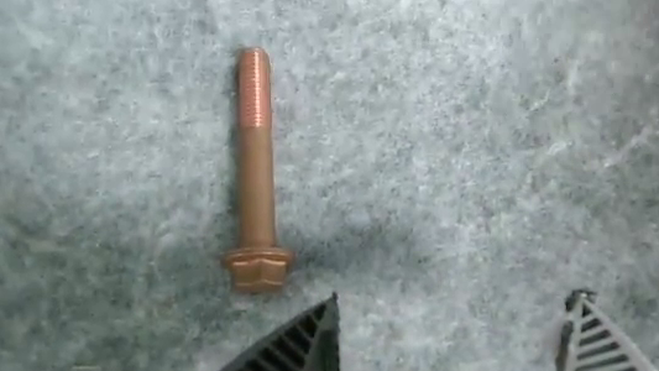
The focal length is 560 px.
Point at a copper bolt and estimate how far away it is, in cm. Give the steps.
Location: (257, 170)
Endpoints: (258, 48), (258, 292)
Apparent span = 292 - 48 = 244 px
True span ≈ 7.6 cm
Depth = focal length × true span / apparent span = 560 × 7.6 / 244 = 17.4 cm
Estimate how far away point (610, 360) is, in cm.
10.2
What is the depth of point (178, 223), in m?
0.162
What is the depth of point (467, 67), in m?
0.189
